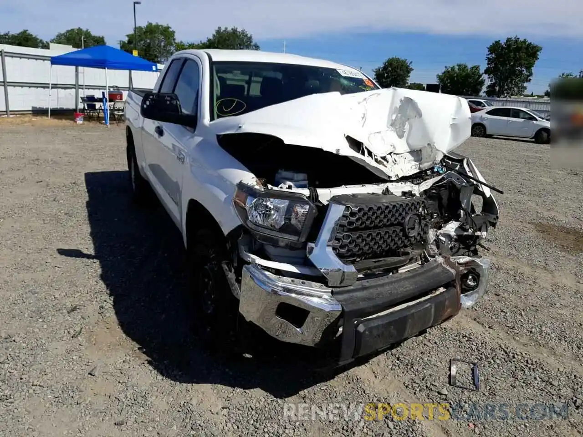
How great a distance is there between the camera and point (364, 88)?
4395mm

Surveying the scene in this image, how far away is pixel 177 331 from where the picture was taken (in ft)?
11.1

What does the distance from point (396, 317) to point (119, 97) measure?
18156 mm

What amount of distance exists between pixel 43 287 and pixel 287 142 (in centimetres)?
263

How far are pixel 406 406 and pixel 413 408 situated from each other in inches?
1.6

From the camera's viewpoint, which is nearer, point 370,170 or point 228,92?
point 370,170

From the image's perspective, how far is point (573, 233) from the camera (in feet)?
19.8

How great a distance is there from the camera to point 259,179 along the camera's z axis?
283cm

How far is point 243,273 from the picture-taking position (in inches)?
96.0

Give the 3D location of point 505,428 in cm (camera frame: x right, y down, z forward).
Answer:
(120, 118, 261)

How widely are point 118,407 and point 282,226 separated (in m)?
1.38

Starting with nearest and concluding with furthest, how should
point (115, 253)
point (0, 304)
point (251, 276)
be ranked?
point (251, 276), point (0, 304), point (115, 253)

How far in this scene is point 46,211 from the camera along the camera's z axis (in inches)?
234

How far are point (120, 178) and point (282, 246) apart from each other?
20.7 feet

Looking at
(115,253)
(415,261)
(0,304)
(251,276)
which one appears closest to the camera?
(251,276)

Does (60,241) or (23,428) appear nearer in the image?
(23,428)

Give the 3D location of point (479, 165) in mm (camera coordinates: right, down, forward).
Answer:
(4560, -1285, 11250)

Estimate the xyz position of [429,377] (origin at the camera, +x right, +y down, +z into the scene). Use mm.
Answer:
(892, 1030, 3008)

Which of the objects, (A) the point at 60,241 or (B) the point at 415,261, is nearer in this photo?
(B) the point at 415,261

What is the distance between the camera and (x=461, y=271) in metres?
2.94

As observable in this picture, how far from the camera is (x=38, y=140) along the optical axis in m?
12.3

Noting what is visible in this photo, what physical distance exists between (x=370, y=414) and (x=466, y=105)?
231 centimetres

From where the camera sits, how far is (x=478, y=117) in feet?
62.4
